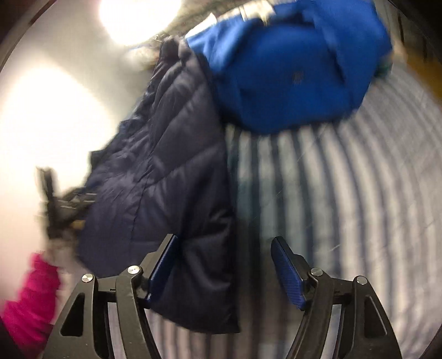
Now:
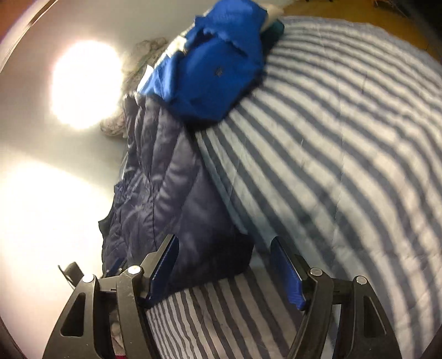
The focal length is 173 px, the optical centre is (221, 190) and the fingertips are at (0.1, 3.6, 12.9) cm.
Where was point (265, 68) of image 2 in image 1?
[354, 111]
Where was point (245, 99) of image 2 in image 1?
[309, 130]
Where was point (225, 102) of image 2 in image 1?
[283, 118]
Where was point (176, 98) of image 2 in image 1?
[226, 75]
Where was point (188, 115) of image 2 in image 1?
[230, 107]
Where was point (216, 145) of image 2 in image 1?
[243, 165]
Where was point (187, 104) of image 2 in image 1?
[235, 90]
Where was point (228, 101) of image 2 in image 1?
[288, 119]
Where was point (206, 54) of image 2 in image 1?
[294, 46]
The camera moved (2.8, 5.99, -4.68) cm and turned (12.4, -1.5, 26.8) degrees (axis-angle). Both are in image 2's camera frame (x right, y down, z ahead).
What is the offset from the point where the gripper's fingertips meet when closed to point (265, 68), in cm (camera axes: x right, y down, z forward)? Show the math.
Same point in image 1: (354, 111)
Lens distortion: too large to triangulate
Estimated depth ≈ 18.4 cm
Right of the camera ≈ 5.8 cm
Down from the camera ≈ -16.6 cm
Offset = (right, down, depth) - fingertips = (5.8, -16.6, 18.4) - (0.1, 3.6, 12.9) = (5.7, -20.2, 5.5) cm
Between the fingers? no
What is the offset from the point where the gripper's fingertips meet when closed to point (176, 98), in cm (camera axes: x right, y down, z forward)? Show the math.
Same point in image 1: (226, 75)
Lens distortion: too large to triangulate
Estimated depth ≈ 21.5 cm
Right of the camera ≈ -6.5 cm
Down from the camera ≈ -13.3 cm
Offset = (right, down, depth) - fingertips = (-6.5, -13.3, 21.5) - (0.1, 3.6, 12.9) = (-6.6, -16.9, 8.6) cm
Between the fingers? no
